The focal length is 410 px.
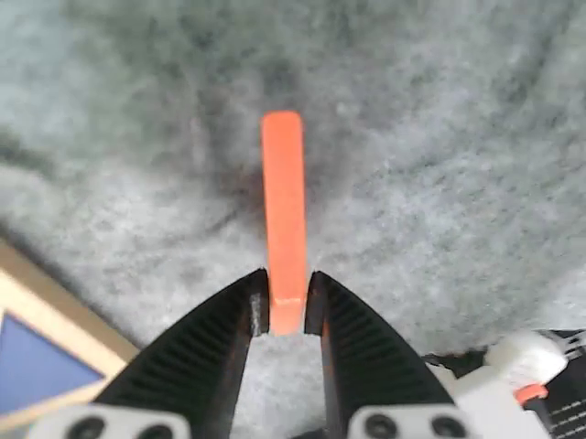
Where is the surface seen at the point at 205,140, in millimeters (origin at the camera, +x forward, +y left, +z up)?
(105, 25, 20)

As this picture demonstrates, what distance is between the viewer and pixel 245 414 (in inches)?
8.65

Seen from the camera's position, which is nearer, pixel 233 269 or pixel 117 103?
pixel 117 103

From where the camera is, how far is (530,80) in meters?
0.12

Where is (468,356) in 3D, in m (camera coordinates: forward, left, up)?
(0.234, -0.093, -0.077)

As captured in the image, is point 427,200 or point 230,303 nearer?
point 230,303

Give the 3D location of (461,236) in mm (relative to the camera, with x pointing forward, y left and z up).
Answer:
(158, -61, -6)

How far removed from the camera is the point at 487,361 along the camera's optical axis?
0.24 metres

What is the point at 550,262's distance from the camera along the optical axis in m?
0.19

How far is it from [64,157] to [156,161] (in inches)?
0.81

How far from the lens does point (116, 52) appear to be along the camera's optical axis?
0.282 feet

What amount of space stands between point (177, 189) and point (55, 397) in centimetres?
9.8

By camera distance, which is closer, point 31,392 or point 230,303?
point 230,303

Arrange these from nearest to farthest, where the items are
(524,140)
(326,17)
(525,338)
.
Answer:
(326,17), (524,140), (525,338)

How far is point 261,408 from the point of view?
0.22m

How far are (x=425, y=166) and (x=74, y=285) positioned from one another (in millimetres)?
115

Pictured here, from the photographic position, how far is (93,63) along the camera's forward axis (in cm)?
8.6

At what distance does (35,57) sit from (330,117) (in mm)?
67

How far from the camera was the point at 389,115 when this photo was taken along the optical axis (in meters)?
0.11

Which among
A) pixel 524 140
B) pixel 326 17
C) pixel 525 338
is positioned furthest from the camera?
pixel 525 338

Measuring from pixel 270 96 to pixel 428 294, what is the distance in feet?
0.39

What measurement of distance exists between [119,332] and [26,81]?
94mm

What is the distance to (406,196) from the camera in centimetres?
13.6
